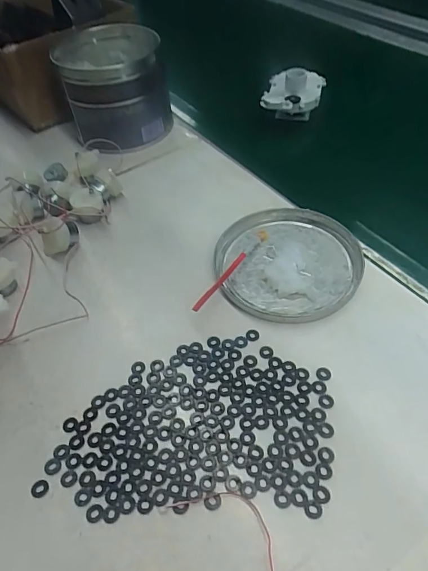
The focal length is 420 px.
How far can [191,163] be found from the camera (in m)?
0.49

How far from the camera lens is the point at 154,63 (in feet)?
1.64

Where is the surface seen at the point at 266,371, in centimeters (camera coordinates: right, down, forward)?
(3.9, 6.5, 31.8)

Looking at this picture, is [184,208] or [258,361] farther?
[184,208]

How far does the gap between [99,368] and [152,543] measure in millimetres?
130

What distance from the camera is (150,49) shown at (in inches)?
19.48

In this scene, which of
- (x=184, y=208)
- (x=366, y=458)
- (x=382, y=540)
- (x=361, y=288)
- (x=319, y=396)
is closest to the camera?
(x=382, y=540)

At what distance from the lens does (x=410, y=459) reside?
27.1 cm

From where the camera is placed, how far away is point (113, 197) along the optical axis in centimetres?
45.7

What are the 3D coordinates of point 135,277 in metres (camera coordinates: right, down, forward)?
(-0.073, -0.008, 0.390)

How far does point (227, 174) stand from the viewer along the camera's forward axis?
1.569 feet

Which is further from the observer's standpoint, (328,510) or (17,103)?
(17,103)

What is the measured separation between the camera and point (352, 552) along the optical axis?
242 mm

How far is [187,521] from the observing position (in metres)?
0.26

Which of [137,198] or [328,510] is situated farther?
[137,198]

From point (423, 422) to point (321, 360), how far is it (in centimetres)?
7.8

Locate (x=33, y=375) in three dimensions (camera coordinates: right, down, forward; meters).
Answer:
(-0.141, 0.070, 0.329)

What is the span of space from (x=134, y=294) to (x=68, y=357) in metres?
0.08

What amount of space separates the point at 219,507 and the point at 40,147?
47.2 centimetres

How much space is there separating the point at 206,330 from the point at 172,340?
0.03 meters

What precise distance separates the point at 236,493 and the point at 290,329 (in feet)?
0.43

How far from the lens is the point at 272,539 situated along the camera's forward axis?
0.813 feet

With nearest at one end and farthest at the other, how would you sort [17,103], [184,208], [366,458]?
[366,458]
[184,208]
[17,103]
